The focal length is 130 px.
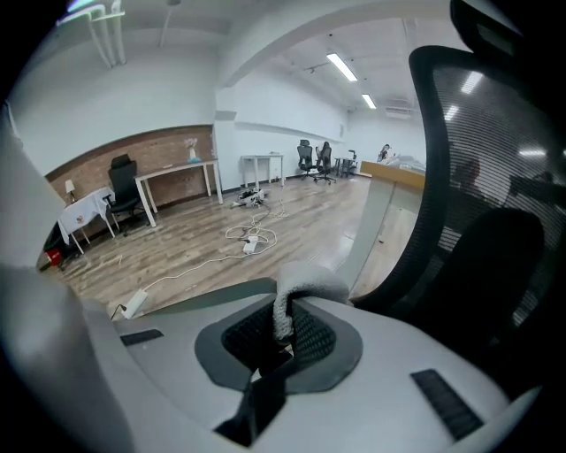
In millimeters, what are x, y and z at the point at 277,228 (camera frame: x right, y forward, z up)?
(-75, 1456, -9)

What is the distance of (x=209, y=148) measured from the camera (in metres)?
2.194

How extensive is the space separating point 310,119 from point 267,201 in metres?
3.248

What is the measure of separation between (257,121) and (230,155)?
1001 mm

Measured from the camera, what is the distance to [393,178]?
19.0 centimetres

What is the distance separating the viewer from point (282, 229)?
1447 mm

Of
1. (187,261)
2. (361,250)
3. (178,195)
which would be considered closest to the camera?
(361,250)

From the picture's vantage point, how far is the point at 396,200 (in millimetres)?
210

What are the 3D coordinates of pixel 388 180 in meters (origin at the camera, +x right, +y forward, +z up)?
(0.198, 0.207, 0.089)

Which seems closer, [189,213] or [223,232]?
[223,232]

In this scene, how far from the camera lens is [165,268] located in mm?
888

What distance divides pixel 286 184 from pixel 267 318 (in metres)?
3.418

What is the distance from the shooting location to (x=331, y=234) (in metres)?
1.355

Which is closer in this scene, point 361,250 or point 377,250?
point 361,250

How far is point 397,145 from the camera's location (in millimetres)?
3326

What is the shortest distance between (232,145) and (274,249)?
2430 mm

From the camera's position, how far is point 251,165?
2.884 m

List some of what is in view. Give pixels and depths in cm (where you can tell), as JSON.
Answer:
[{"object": "cloth", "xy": [305, 285], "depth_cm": 9.9}, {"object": "mesh backrest", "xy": [481, 177]}]
